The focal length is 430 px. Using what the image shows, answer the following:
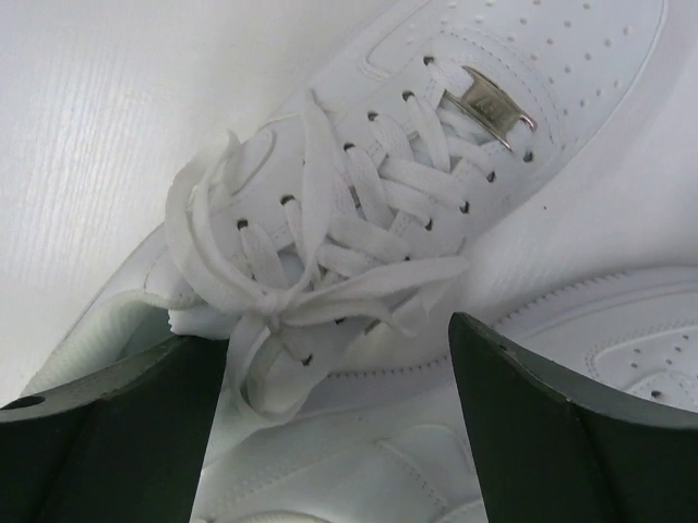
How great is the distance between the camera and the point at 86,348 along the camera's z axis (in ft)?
0.376

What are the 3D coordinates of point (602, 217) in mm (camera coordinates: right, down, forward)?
(120, -23, 200)

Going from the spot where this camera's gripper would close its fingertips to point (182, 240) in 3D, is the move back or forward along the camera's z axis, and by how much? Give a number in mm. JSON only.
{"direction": "back", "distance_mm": 34}

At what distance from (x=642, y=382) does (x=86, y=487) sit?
189mm

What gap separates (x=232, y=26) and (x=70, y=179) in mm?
111

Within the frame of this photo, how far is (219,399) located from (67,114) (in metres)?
0.170

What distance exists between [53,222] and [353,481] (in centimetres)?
19.6

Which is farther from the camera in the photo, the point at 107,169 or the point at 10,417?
the point at 107,169

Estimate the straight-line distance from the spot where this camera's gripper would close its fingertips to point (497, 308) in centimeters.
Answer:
10.2

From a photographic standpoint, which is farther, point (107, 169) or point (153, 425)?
point (107, 169)

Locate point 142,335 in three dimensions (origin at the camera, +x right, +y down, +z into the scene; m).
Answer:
(-0.059, 0.020, 0.121)

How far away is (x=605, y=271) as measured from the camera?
0.206 metres

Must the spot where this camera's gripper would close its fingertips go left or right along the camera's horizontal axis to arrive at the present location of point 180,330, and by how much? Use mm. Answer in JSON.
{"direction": "left", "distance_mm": 42}

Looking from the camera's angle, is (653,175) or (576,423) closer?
(576,423)

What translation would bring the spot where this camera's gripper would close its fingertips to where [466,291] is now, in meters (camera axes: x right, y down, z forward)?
(0.062, -0.007, 0.063)

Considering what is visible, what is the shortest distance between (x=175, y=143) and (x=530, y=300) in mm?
191

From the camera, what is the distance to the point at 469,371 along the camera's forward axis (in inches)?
5.06

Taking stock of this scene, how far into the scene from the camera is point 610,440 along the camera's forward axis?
2.39 inches

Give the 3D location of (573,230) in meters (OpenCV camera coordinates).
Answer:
(0.107, -0.017, 0.202)

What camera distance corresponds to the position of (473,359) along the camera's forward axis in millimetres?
124

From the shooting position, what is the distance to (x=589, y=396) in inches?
3.06

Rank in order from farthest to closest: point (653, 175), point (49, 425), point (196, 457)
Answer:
1. point (653, 175)
2. point (196, 457)
3. point (49, 425)

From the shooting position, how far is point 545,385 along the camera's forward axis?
8.4 cm

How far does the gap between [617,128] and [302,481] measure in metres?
0.197

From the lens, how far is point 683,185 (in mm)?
194

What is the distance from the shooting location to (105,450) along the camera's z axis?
73 millimetres

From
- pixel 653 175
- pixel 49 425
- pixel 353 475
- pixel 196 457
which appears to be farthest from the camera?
pixel 653 175
